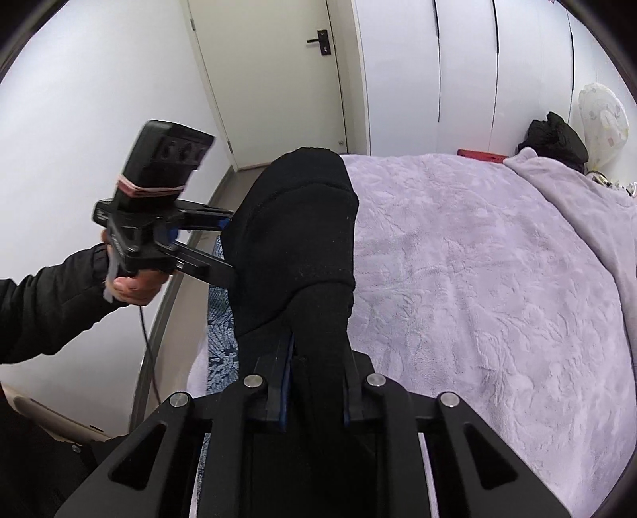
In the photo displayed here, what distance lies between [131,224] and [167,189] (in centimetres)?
4.8

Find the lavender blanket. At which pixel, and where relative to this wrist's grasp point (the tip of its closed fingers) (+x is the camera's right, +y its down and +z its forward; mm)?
(478, 279), offset (157, -29, 65)

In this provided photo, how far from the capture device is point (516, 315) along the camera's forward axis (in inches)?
6.32

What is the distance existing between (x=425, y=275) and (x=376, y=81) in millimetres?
1100

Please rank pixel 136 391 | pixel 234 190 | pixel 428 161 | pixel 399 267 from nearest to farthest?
1. pixel 399 267
2. pixel 428 161
3. pixel 136 391
4. pixel 234 190

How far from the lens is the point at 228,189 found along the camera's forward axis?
1745 millimetres

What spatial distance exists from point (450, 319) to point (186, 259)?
0.207 metres

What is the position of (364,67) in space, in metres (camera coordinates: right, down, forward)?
(0.235, -0.915, 0.793)

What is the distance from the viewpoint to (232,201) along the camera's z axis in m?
1.614

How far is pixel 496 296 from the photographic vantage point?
0.178 metres

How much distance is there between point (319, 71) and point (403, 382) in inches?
69.02

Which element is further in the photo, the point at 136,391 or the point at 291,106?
the point at 291,106

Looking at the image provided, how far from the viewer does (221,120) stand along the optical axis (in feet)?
4.912

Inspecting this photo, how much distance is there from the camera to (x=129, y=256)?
0.124 meters

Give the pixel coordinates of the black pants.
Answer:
[295, 239]

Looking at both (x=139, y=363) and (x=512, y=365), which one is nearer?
(x=512, y=365)

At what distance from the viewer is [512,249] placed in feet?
0.664

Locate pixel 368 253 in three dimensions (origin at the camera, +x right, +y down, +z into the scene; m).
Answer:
(0.054, -0.018, 0.229)

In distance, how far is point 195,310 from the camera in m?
1.066
